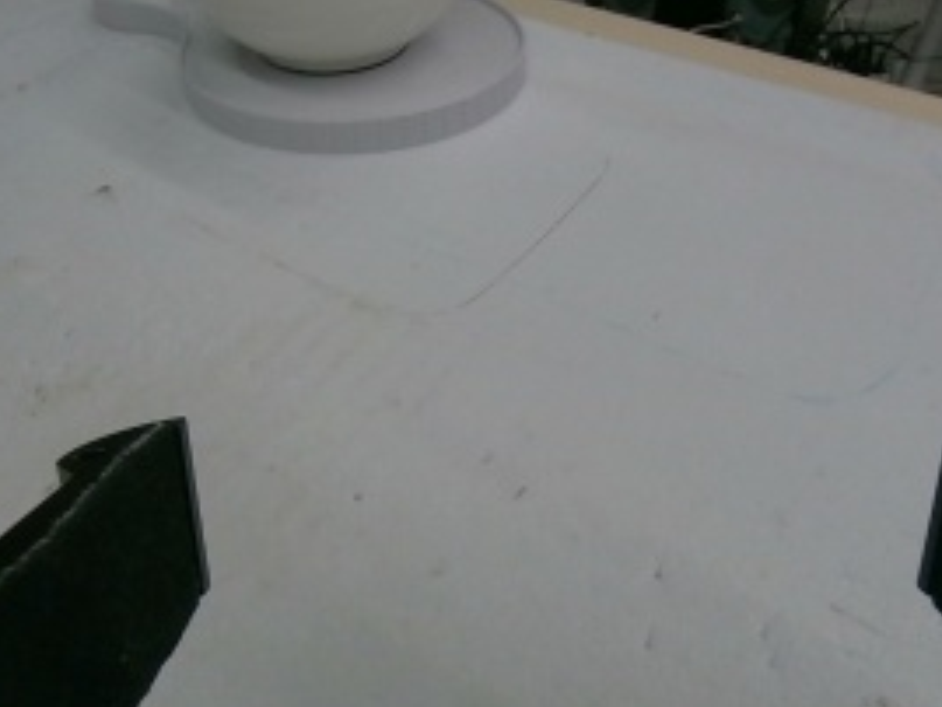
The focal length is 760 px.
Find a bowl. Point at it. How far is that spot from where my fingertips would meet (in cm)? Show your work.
Where the fingertips would meet: pixel (539, 460), depth ≈ 11.2 cm
Bowl: pixel (316, 33), depth ≈ 31.4 cm
Ahead = object depth - fingertip depth = 31.4 - 11.2 = 20.2 cm
Right of the fingertips ≈ -7.6 cm
Down from the fingertips ≈ -16.5 cm
Straight-line distance = sqrt(ahead^2 + right^2 + down^2) = sqrt(20.2^2 + (-7.6)^2 + (-16.5)^2) = 27.2 cm
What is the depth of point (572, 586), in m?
0.192
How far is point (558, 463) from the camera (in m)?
0.217
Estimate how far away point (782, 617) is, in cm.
18.7
